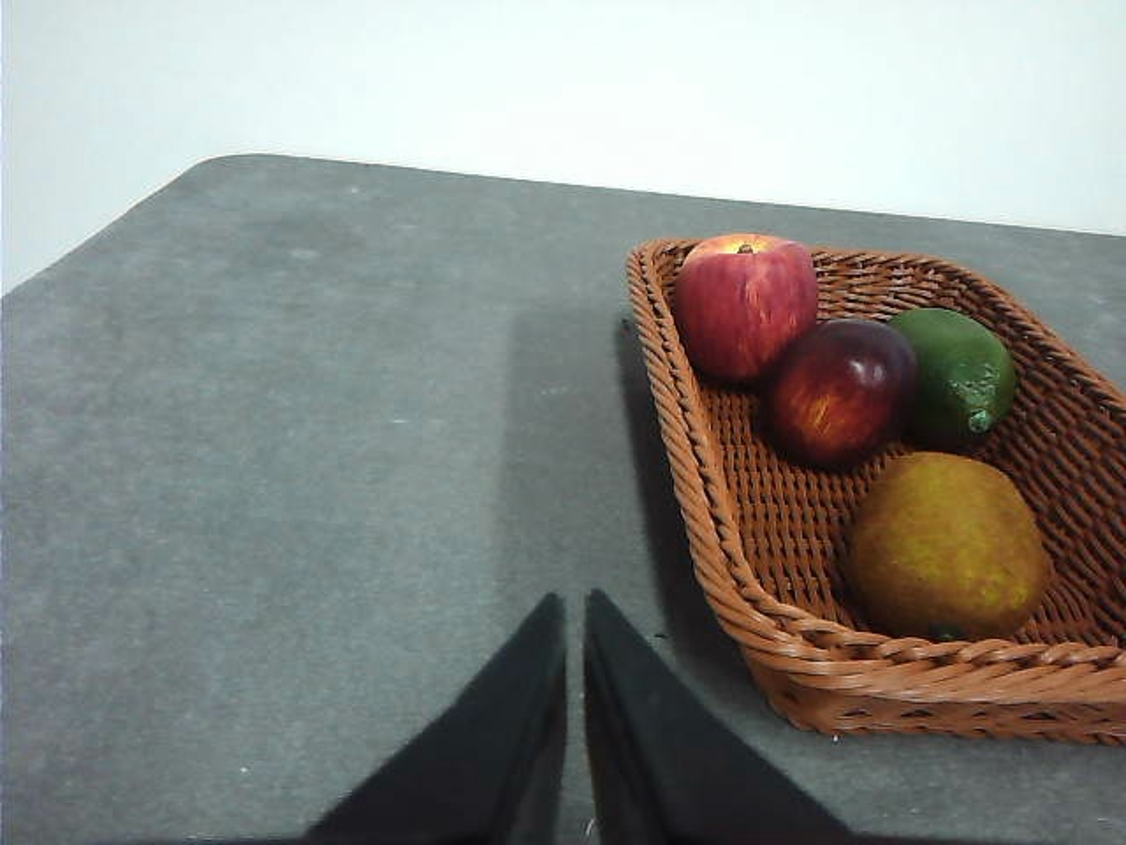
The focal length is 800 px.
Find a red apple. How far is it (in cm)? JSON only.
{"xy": [745, 301], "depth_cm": 36.7}
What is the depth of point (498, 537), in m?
0.310
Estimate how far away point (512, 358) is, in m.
0.432
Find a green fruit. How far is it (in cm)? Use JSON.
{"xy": [956, 374], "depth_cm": 34.6}
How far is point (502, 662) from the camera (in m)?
0.098
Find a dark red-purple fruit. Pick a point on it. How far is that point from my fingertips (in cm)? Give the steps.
Where the fingertips would meet: at (582, 615), depth ≈ 12.3 cm
Dark red-purple fruit: at (838, 388), depth ≈ 32.4 cm
Forward = object depth − fingertip depth = 32.4 − 12.3 = 20.1 cm
Right of the fingertips ≈ 10.5 cm
Down from the fingertips ≈ -4.4 cm
Straight-line distance = √(forward² + right² + down²) = √(20.1² + 10.5² + (-4.4)²) = 23.1 cm
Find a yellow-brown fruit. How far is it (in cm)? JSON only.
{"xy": [945, 546], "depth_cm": 25.0}
